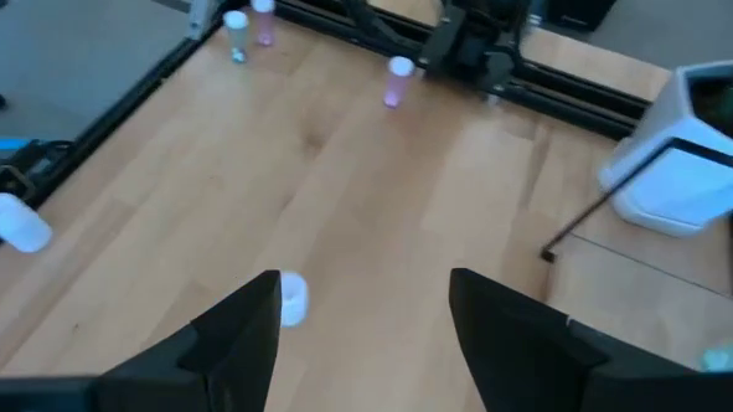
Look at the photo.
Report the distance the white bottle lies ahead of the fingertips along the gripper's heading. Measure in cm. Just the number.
19.0
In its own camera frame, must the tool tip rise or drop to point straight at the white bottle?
down
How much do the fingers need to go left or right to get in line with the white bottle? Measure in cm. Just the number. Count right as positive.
-4.5
